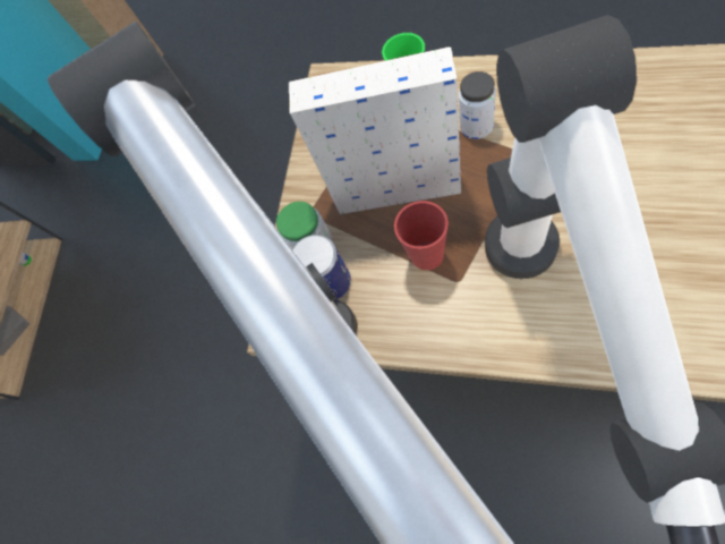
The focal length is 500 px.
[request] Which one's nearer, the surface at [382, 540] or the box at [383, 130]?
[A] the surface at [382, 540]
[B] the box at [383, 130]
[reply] A
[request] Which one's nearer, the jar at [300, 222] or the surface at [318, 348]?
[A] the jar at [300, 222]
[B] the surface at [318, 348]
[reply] B
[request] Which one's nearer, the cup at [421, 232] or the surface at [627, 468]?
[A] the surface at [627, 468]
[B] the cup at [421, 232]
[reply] A
